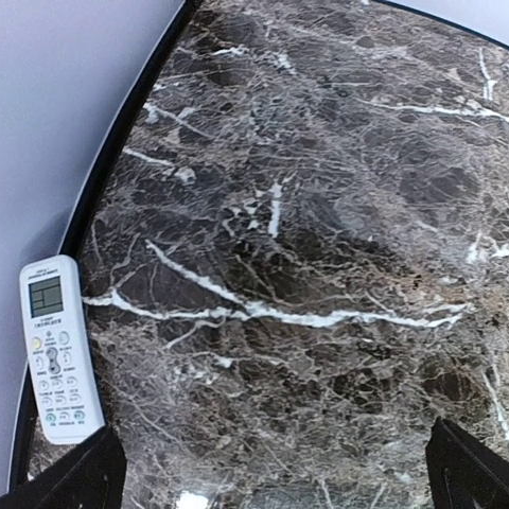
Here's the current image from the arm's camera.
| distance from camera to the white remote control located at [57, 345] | 21.4 cm. |
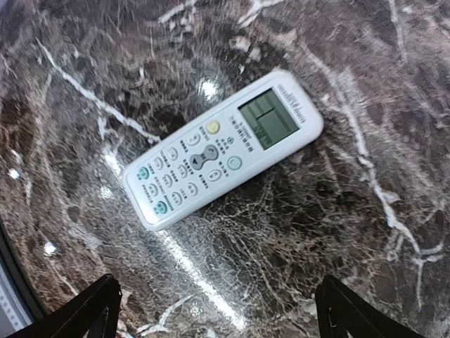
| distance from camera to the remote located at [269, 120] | 13.7 cm. |
